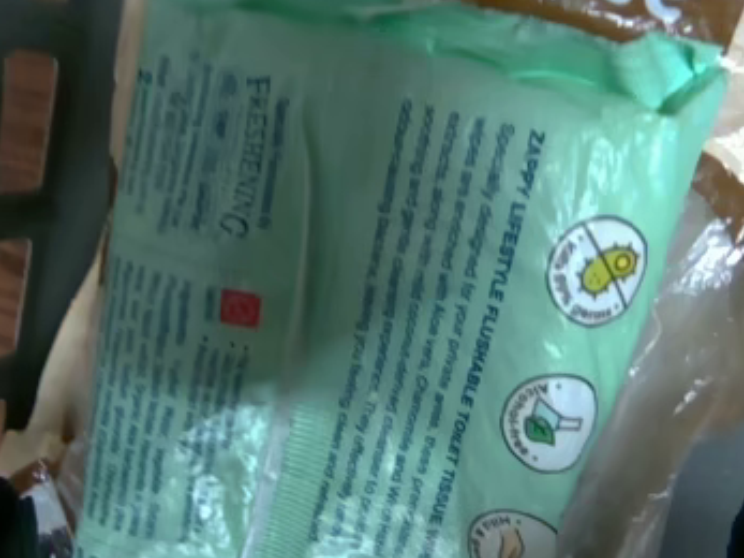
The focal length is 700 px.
Operator: Compute the displacement from the fingertips to the green packet @ (408, 164) in the end-effector frame.
Options: right: 1 cm, down: 5 cm, forward: 1 cm | right: 1 cm, up: 5 cm, forward: 1 cm
Robot: right: 1 cm, up: 5 cm, forward: 1 cm
